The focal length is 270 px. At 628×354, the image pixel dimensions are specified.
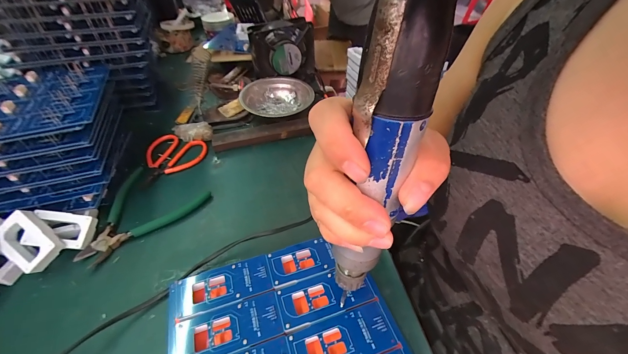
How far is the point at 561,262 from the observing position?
142 mm

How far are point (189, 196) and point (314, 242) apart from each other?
0.628ft

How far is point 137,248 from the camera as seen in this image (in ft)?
1.05

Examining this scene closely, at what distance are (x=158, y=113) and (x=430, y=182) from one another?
540mm

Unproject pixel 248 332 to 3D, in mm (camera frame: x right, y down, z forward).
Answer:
(-57, 135, 237)

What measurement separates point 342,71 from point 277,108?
0.96 m

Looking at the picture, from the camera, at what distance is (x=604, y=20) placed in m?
0.15

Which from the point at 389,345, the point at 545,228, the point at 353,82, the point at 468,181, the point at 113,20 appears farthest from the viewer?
the point at 353,82

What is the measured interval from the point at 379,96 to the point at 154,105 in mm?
540

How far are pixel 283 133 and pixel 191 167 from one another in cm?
15.2

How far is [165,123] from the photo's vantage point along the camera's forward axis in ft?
1.70

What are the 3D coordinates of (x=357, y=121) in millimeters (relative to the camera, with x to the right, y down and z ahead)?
(21, -27, 132)

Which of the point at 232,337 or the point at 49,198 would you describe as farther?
the point at 49,198

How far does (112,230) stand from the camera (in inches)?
12.93

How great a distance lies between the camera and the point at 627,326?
0.394ft

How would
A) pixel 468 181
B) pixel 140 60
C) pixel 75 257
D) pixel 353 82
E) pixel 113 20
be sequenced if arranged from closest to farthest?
1. pixel 468 181
2. pixel 75 257
3. pixel 113 20
4. pixel 140 60
5. pixel 353 82

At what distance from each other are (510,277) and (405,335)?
135 millimetres

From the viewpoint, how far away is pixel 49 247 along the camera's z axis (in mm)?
286

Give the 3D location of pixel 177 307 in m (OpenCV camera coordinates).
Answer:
(-0.126, 0.120, 0.251)

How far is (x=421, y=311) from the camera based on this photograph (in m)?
0.29

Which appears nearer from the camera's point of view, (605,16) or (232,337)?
(605,16)

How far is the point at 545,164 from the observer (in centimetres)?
15.8

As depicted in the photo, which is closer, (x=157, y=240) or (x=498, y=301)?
(x=498, y=301)
